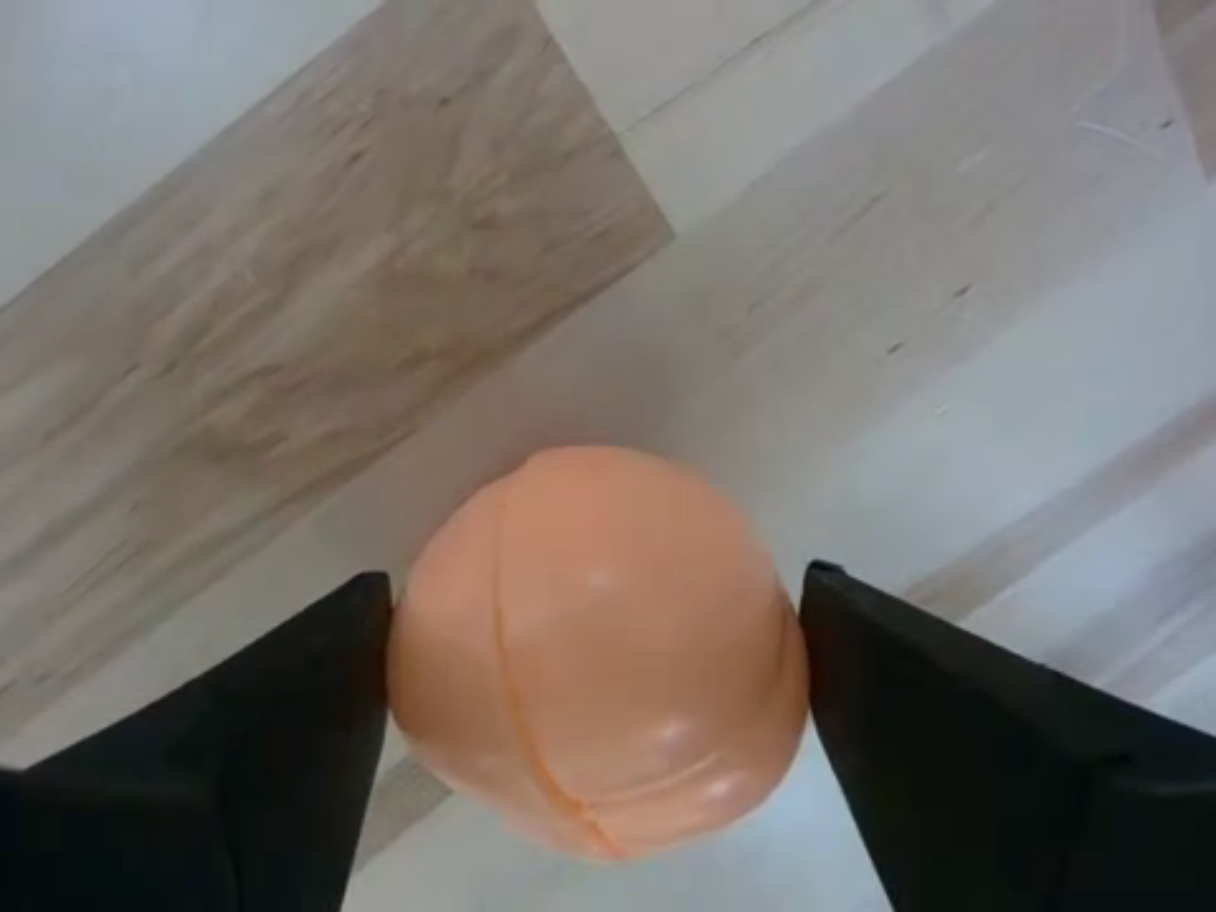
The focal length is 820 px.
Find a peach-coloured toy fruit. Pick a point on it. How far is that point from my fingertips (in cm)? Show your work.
Where the fingertips would meet: at (591, 608), depth ≈ 11.0 cm
Peach-coloured toy fruit: at (599, 647), depth ≈ 8.7 cm
Forward = object depth − fingertip depth = 8.7 − 11.0 = -2.3 cm
Right of the fingertips ≈ -0.1 cm
Down from the fingertips ≈ 0.0 cm
Total distance = √(forward² + right² + down²) = √((-2.3)² + (-0.1)² + 0.0²) = 2.3 cm
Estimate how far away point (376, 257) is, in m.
0.111
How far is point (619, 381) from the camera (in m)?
0.121
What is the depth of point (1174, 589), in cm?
15.1
